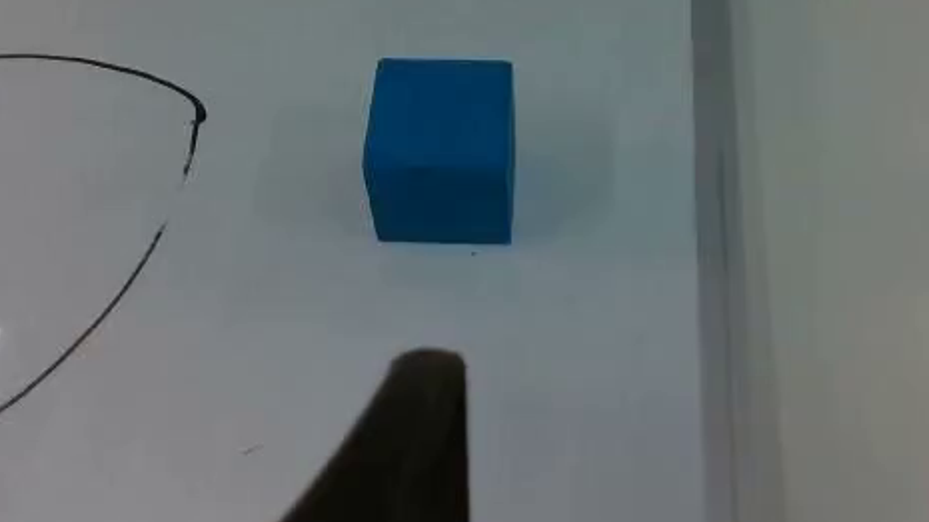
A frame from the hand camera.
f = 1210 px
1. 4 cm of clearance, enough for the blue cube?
No
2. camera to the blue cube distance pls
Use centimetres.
43.0 cm
